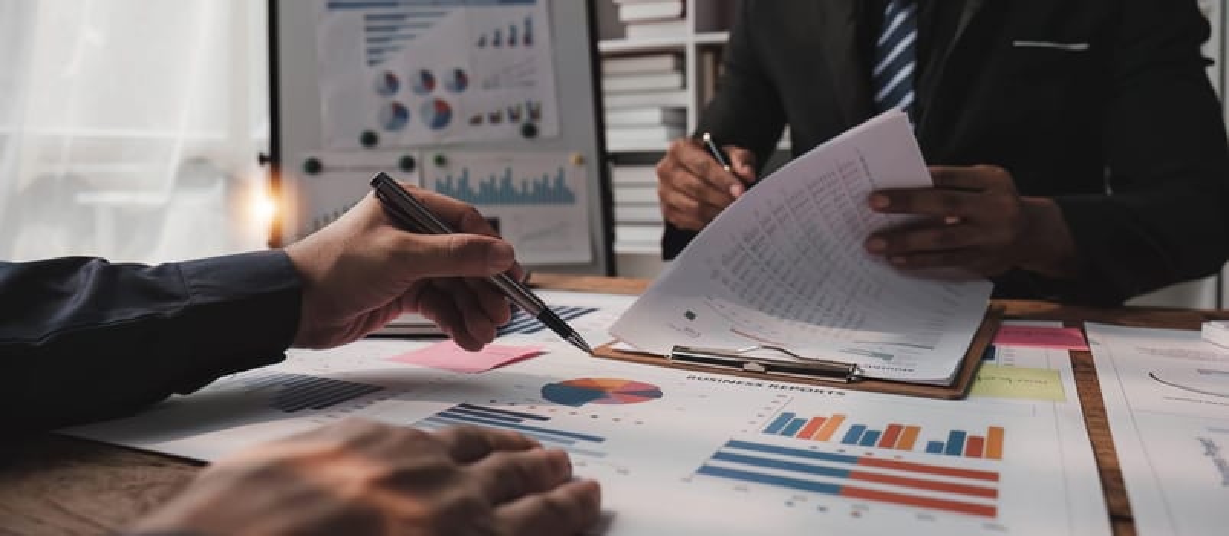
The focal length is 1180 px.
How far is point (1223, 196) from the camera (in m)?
0.956
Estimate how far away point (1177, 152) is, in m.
0.970
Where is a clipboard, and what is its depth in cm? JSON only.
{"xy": [818, 366], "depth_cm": 61.0}
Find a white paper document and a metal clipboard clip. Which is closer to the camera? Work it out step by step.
White paper document: at (816, 271), depth ≈ 75.4 cm
Metal clipboard clip: at (766, 363), depth ≈ 61.9 cm
Compare the depths: 61.9 < 75.4
Answer: metal clipboard clip
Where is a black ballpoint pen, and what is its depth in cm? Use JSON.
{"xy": [502, 282], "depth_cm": 67.1}
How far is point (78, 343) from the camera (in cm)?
54.5
